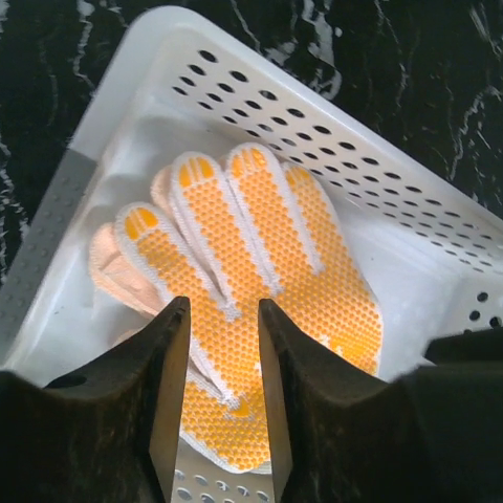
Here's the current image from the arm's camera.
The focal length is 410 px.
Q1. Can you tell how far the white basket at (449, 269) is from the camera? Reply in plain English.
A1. Relative to the camera, the white basket at (449, 269) sits at a depth of 11.9 in.

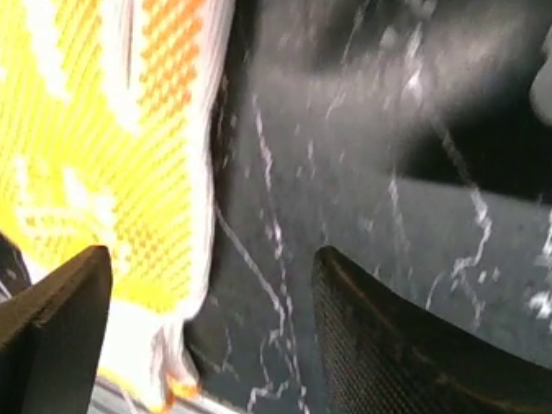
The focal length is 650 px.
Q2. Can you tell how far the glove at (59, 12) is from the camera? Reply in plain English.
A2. Relative to the camera, the glove at (59, 12) sits at a depth of 6.6 in.

